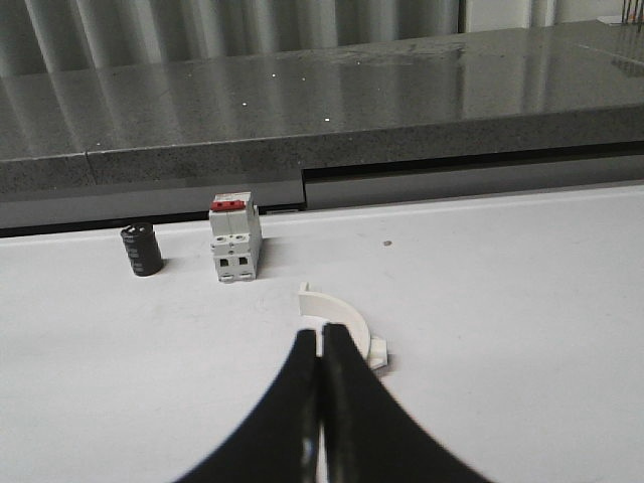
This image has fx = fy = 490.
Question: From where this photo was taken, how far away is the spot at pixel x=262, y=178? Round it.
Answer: It's about 22 inches away.

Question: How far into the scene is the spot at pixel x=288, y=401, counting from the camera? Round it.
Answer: About 3 inches.

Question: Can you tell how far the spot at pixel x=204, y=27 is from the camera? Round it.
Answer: Looks like 42 inches.

